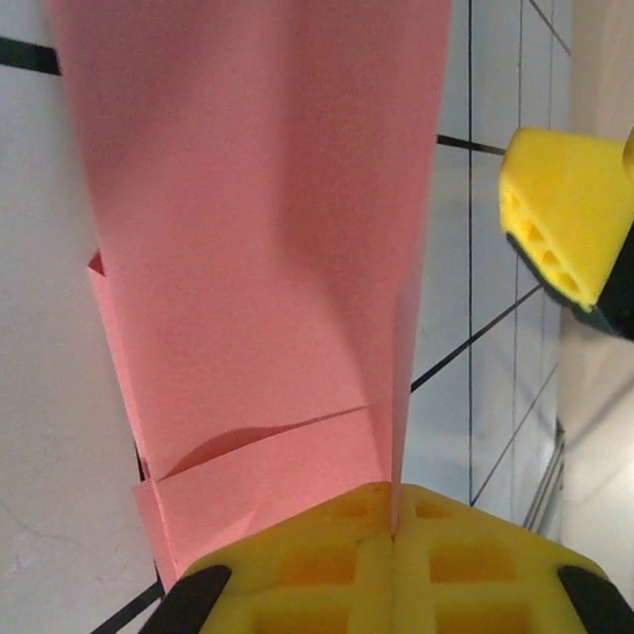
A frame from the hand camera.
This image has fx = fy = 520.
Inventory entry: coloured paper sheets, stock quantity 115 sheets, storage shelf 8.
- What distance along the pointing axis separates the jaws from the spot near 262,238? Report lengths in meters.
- 0.052 m
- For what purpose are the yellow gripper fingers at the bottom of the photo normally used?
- They are normally used for grasping and holding objects.
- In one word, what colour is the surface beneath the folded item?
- White.
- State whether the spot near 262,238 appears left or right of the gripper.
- left
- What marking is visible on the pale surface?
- Dark straight lines.
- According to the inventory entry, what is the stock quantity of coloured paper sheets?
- The stock quantity is 115 sheets.
